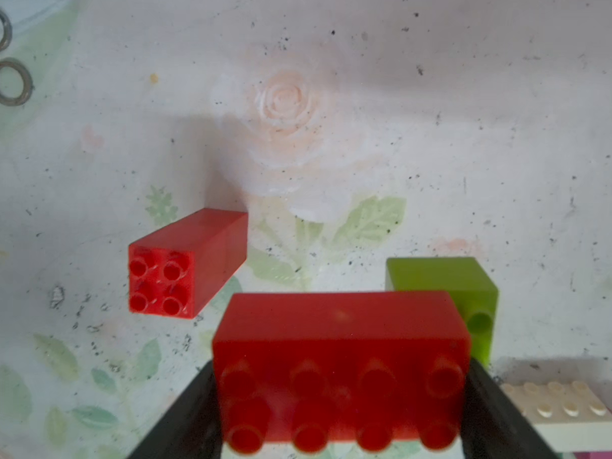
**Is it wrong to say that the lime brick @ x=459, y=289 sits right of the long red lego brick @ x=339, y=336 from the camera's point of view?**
No.

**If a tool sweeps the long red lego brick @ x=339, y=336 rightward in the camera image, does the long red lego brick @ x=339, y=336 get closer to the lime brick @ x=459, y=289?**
Yes.

